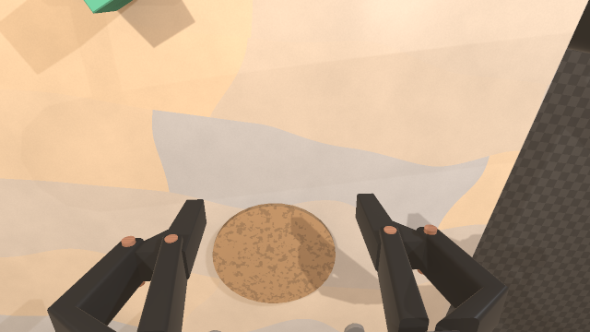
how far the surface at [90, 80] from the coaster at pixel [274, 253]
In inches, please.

6.4 inches

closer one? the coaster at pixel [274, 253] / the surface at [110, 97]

The surface at [110, 97]

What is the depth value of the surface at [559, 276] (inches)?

51.2 inches

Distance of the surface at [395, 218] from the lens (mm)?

258 millimeters

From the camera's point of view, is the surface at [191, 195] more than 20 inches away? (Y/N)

N

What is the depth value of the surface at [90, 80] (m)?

0.208 meters

